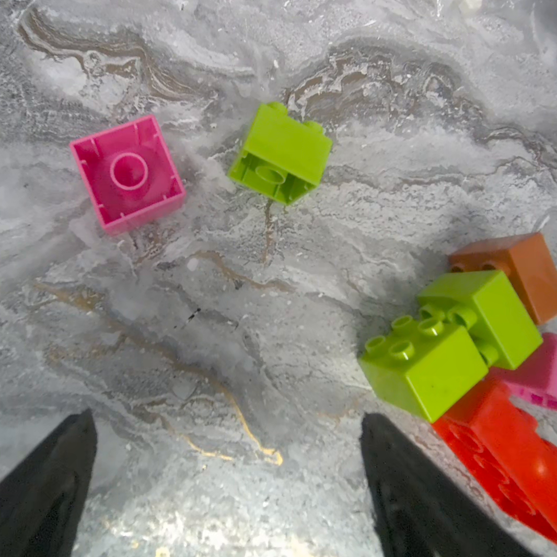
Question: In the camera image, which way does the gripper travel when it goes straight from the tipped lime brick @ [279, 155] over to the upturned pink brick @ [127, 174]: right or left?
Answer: Left

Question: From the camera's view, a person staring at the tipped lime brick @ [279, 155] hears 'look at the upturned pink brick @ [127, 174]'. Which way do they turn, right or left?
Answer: Left

